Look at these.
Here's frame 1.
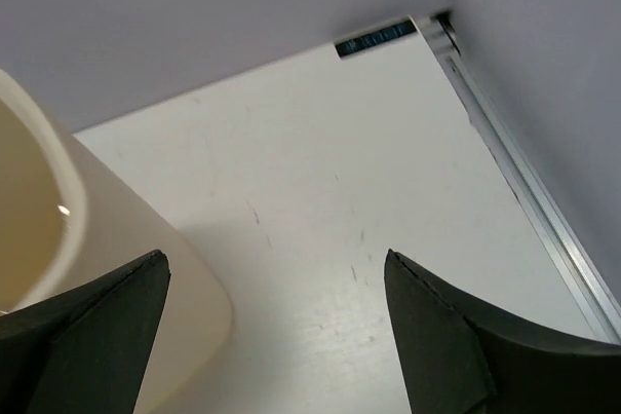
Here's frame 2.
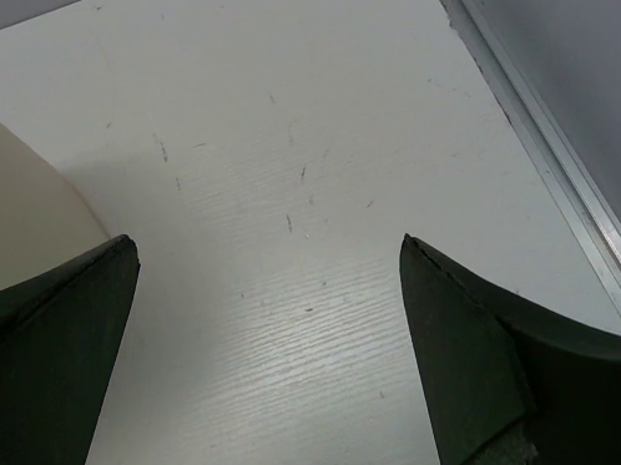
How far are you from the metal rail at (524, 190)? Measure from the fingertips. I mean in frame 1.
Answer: Roughly 39 centimetres.
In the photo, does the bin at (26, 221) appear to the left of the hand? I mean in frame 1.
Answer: Yep.
